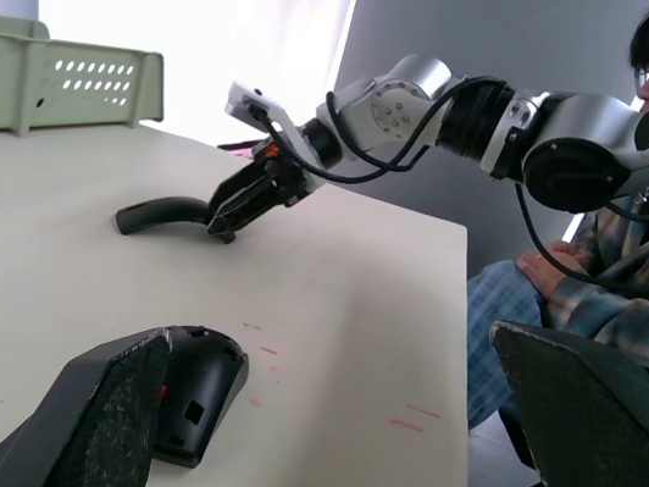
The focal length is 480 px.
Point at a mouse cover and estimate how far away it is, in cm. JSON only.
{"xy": [161, 215], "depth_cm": 42.9}
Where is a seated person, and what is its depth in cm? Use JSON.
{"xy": [594, 310], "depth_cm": 81.5}
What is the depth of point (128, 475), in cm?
7.9
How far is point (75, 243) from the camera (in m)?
0.378
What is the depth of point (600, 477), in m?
0.070
